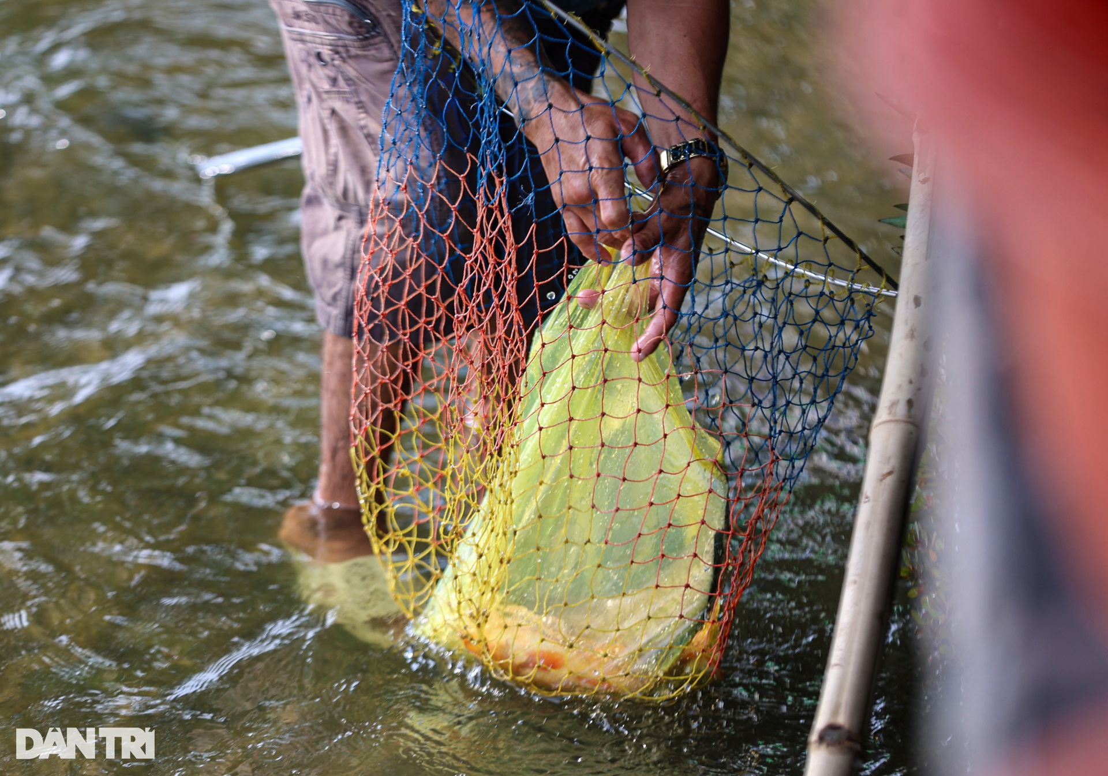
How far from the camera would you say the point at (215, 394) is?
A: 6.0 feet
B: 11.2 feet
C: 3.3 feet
A

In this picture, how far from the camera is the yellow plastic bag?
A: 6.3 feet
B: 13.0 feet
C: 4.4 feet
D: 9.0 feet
C

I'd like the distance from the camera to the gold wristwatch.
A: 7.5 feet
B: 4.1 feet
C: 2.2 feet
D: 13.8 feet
B

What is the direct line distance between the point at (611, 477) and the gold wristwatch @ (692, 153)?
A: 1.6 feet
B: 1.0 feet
B

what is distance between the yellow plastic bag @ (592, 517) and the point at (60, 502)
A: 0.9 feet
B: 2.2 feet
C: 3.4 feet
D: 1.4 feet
B

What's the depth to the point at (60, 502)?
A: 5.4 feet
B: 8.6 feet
A

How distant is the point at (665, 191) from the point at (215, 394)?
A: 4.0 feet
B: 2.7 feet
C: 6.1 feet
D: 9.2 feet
B

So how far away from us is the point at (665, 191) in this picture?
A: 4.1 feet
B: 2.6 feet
A

